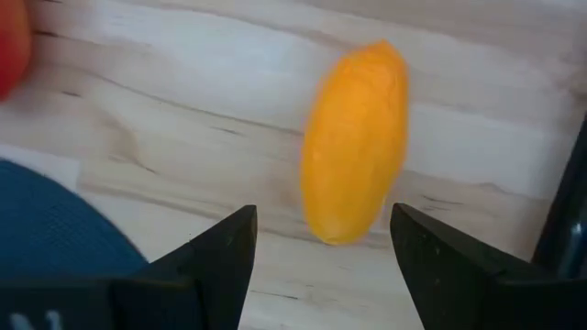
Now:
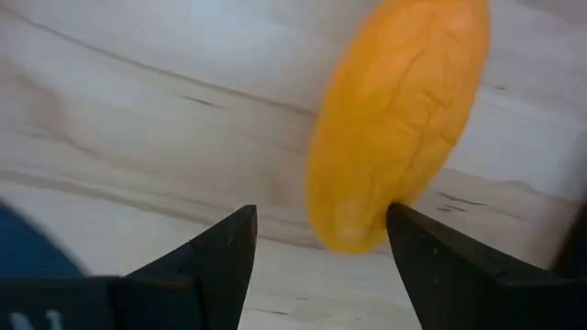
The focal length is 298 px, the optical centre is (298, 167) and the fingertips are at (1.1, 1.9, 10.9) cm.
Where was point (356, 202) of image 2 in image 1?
[334, 203]
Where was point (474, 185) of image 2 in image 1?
[451, 188]
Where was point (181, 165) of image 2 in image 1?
[214, 178]
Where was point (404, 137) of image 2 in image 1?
[360, 153]
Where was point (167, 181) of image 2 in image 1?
[205, 191]
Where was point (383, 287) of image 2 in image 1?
[383, 278]
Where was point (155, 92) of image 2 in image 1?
[195, 125]
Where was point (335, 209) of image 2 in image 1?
[320, 209]
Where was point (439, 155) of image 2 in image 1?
[389, 167]
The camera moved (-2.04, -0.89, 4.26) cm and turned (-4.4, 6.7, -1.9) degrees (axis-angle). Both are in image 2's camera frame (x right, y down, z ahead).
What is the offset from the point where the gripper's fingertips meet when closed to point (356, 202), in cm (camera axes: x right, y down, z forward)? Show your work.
Same point in image 1: (334, 203)
Lens distortion: small
With the camera's turn undone = (334, 203) rotated by (4.4, -6.7, 1.9) degrees = (298, 180)
Disparity in x = 298 − 356 = -58 px
Pixels from centre = 298 − 298 = 0 px
Depth = (focal length × move right − pixels from centre × move ahead) ÷ disparity = (298 × (-2.04) − 0 × 4.26) ÷ (-58) = (-607.92 − 0) ÷ (-58) = -607.92 ÷ (-58) = 10.5 cm
Right of the camera = (x − centre x) × depth ÷ focal length = (356 − 298) × 10.5 ÷ 298 = 2.0 cm
Down from the camera = (y − centre y) × depth ÷ focal length = (202 − 167) × 10.5 ÷ 298 = 1.2 cm
Offset = (right, down, depth) − fingertips = (2.0, 1.2, 10.5) − (1.1, 1.9, 10.9) = (0.9, -0.7, -0.4) cm
If I closed now, would that point be between the fingertips? yes
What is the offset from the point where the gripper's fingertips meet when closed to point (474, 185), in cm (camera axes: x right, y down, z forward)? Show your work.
Same point in image 1: (451, 188)
Lens distortion: small
With the camera's turn undone = (451, 188) rotated by (4.4, -6.7, 1.9) degrees = (409, 169)
Disparity in x = 409 − 474 = -65 px
Pixels from centre = 409 − 298 = 111 px
Depth = (focal length × move right − pixels from centre × move ahead) ÷ disparity = (298 × (-2.04) − 111 × 4.26) ÷ (-65) = (-607.92 − 472.86) ÷ (-65) = -1080.78 ÷ (-65) = 16.6 cm
Right of the camera = (x − centre x) × depth ÷ focal length = (474 − 298) × 16.6 ÷ 298 = 9.8 cm
Down from the camera = (y − centre y) × depth ÷ focal length = (185 − 167) × 16.6 ÷ 298 = 1.0 cm
Offset = (right, down, depth) − fingertips = (9.8, 1.0, 16.6) − (1.1, 1.9, 10.9) = (8.7, -0.9, 5.7) cm
If I closed now, would that point be between the fingertips? no
